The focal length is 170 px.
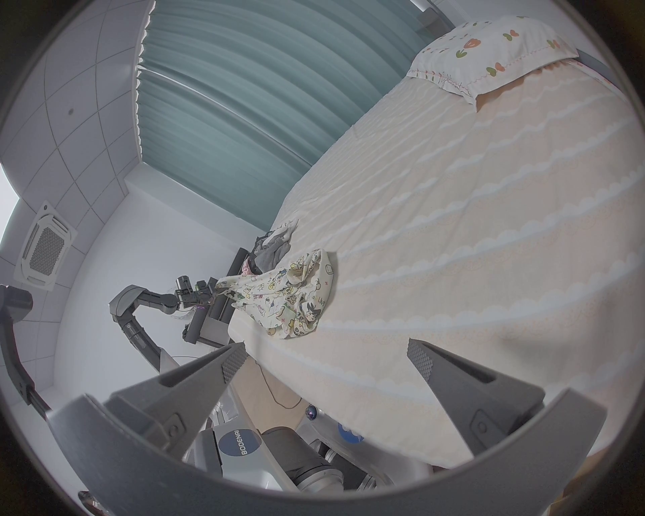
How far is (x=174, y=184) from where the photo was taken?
2.165m

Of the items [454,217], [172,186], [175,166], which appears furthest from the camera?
[172,186]

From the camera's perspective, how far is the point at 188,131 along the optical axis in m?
1.431

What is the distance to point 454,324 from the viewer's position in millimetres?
147

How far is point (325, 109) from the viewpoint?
3.853ft

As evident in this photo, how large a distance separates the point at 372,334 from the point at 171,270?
294.0cm

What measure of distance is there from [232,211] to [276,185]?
3.562 ft

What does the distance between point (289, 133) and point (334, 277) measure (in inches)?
65.09

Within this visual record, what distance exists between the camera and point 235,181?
6.634 feet

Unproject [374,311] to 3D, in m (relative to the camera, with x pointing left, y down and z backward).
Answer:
(-0.077, 0.077, -0.245)

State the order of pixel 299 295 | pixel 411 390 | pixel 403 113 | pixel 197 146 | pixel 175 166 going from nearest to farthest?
pixel 411 390 < pixel 299 295 < pixel 403 113 < pixel 197 146 < pixel 175 166

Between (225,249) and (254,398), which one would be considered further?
(225,249)

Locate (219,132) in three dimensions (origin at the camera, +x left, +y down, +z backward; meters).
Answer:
(1.109, -1.361, -1.447)

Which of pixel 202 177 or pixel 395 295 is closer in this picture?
pixel 395 295

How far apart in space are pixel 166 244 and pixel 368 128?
2890 mm

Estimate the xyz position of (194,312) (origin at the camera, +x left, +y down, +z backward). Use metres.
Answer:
(1.925, 0.812, -2.198)

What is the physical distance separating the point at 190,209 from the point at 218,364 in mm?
3112

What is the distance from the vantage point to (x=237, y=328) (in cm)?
89.6

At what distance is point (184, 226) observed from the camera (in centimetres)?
221.3

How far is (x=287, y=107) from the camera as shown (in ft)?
3.954

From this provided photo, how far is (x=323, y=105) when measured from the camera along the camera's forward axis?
115.1 centimetres

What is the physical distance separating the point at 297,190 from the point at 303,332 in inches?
51.45

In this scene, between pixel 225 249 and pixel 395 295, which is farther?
pixel 225 249
